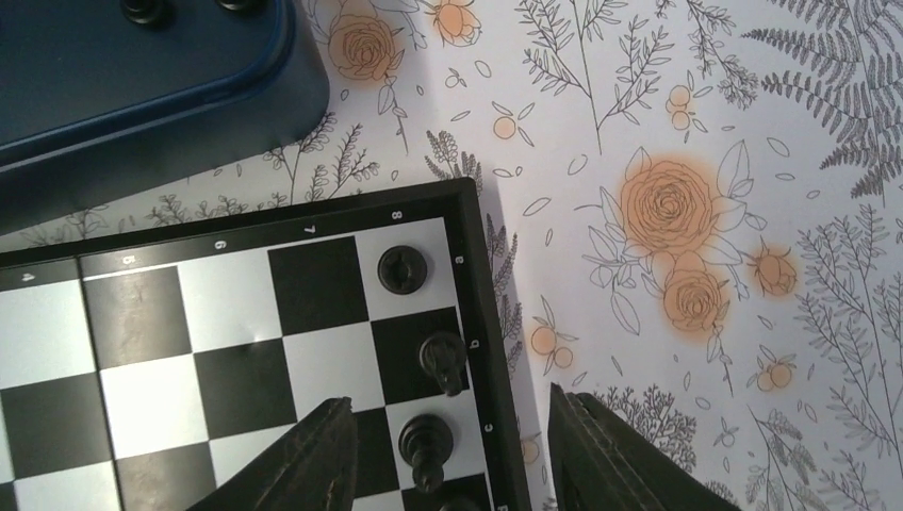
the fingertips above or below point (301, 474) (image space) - Above.
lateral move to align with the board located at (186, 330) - 3.8 inches to the left.
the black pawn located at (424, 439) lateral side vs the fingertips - Left.
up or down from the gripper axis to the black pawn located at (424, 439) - Down.
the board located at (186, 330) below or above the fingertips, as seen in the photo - Above.
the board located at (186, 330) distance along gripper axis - 2.4 inches.
